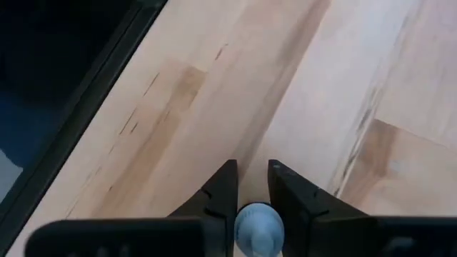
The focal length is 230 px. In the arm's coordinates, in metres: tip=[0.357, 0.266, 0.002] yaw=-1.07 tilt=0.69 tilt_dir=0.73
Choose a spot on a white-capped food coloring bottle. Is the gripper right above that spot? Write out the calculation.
White-capped food coloring bottle: at (258, 228)
Spot straight below the gripper: (256, 170)
Offset right in the image ~ 0.003 m
Offset up in the image ~ -0.023 m
Image right, in the arm's axes = (cos(yaw), sin(yaw)) = (cos(-1.07), sin(-1.07)) = (0.480, -0.877)
Image up, in the arm's axes = (-sin(yaw), cos(yaw)) = (0.877, 0.480)
Move = offset right * image right + offset up * image up = 0.003 * (0.480, -0.877) + (-0.023) * (0.877, 0.480) = (-0.019, -0.014) m
Target = tip + move = (0.357, 0.266) + (-0.019, -0.014) = (0.338, 0.252) m
Length of the move = sqrt((-0.019)**2 + (-0.014)**2) = 0.024 m
Lined up (within 0.02 m)? 0.024 >= 0.02, so no
